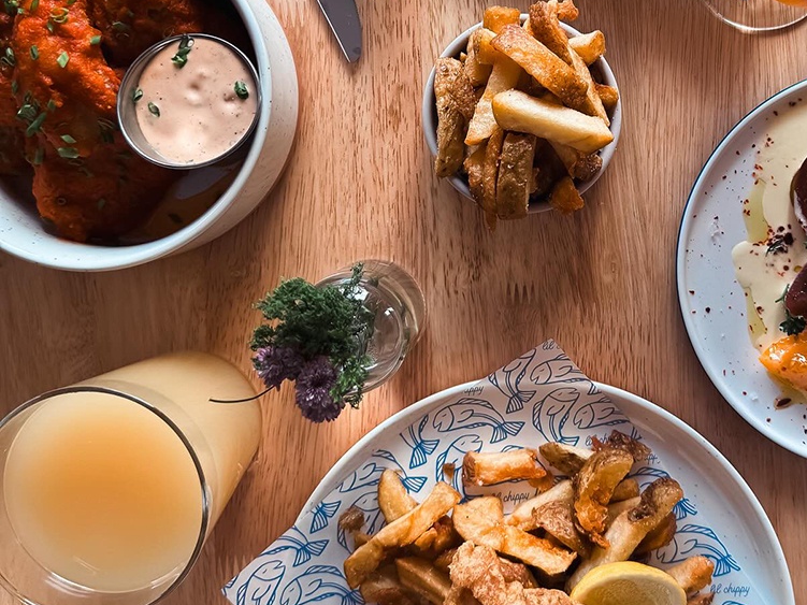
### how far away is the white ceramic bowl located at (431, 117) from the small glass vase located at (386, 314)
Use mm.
97 mm.

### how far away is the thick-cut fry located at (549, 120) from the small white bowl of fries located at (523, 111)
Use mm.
12 mm.

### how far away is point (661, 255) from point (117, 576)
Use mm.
291 mm.

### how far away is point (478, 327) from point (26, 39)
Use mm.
247 mm.

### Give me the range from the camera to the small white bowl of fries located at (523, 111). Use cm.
55 cm.

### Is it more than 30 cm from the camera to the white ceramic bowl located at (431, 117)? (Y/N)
Y.

